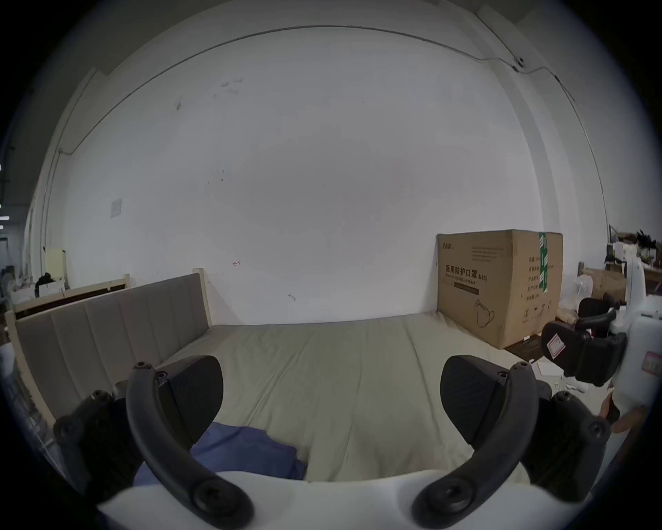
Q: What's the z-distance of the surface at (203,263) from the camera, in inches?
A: 43.3
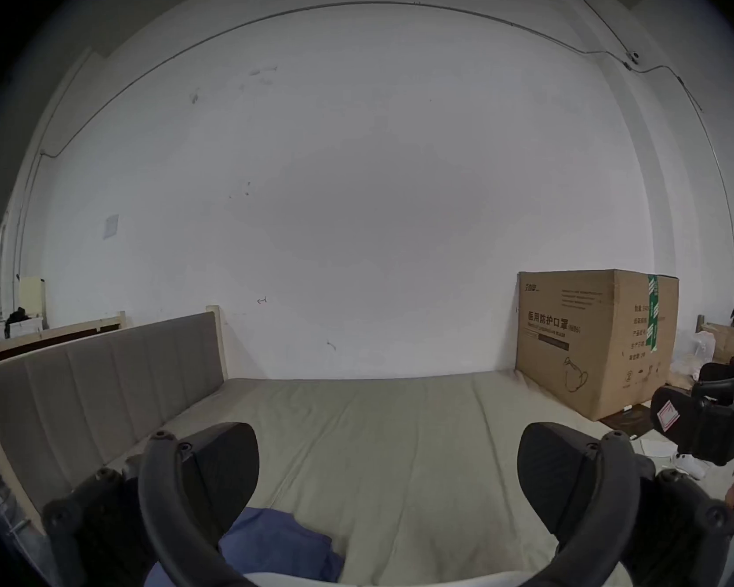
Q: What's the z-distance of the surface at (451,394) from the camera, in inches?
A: 34.7
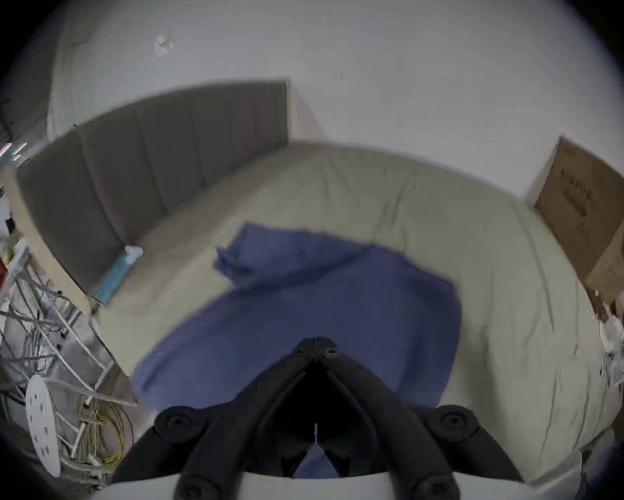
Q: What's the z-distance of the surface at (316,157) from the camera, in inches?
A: 28.1
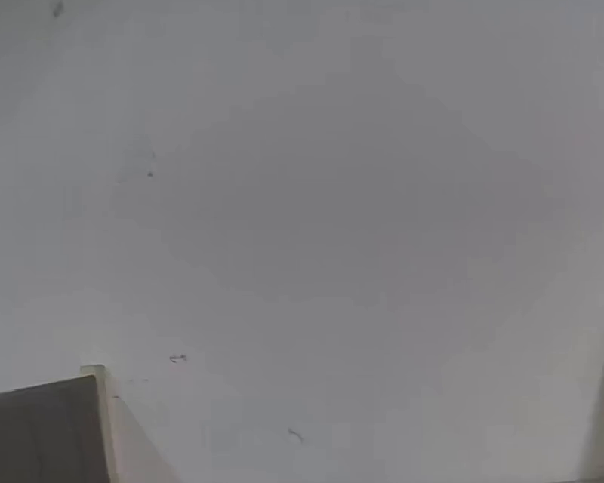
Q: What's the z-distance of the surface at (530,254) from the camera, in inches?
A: 42.0
